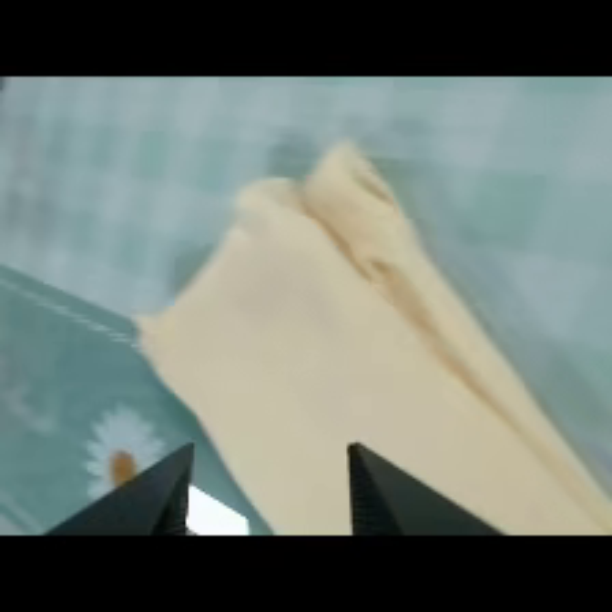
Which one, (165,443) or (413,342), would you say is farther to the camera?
(165,443)

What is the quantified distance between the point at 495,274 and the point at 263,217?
0.508 ft

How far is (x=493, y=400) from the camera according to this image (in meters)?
0.332

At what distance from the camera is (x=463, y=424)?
345 millimetres

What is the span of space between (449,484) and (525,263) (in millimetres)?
129

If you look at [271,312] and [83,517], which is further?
[271,312]

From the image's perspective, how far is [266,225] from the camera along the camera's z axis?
0.410 metres

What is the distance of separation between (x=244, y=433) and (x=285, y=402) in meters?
0.042

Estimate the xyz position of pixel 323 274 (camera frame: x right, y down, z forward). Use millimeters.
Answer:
(36, -40, 386)

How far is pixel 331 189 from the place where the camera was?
382 millimetres

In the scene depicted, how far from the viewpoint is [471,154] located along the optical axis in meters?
0.329

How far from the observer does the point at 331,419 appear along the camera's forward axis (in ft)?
1.300

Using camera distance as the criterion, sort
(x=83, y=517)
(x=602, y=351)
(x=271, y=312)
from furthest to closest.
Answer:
(x=271, y=312)
(x=602, y=351)
(x=83, y=517)

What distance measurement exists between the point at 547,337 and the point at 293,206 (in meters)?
0.172

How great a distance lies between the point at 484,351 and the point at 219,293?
190mm

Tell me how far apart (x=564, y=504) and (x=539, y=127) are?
18.5 cm

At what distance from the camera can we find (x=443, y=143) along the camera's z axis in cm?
33.8

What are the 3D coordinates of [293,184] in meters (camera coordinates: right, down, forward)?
(0.018, -0.101, 0.406)

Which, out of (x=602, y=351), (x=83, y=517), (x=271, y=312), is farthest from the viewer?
(x=271, y=312)

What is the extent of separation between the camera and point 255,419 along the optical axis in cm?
43.0

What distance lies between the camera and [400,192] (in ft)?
1.177

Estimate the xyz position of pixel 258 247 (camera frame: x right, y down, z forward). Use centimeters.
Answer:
(-0.5, -6.2, 41.7)

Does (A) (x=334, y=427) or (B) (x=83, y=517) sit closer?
(B) (x=83, y=517)
